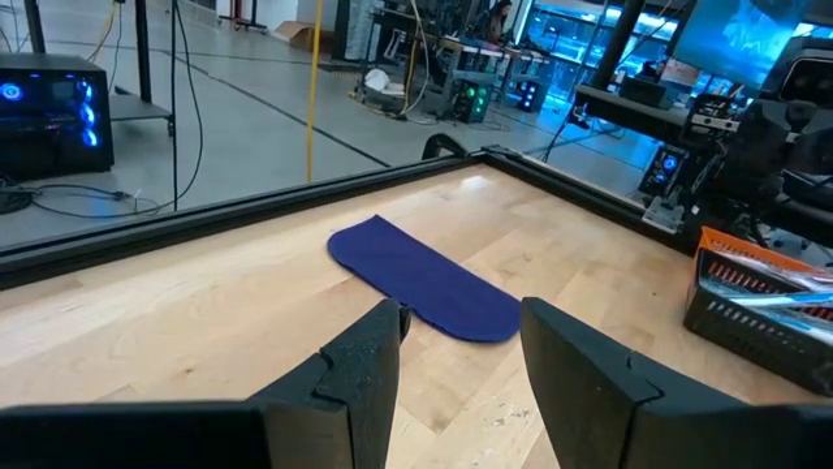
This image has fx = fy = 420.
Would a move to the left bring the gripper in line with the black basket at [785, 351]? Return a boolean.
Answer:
false
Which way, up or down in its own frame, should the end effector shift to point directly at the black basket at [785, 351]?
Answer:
down
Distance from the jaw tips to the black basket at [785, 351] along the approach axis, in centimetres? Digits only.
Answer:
22.6
